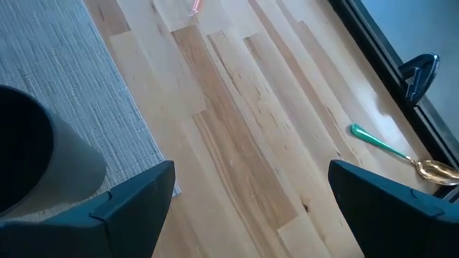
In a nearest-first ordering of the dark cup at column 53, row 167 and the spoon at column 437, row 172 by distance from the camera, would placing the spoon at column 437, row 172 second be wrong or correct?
correct
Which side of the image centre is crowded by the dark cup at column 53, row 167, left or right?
left
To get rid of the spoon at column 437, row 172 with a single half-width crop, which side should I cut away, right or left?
right
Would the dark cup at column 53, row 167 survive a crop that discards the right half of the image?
yes
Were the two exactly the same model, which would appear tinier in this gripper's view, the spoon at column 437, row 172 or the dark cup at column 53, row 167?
the spoon
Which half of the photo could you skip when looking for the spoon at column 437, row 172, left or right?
left
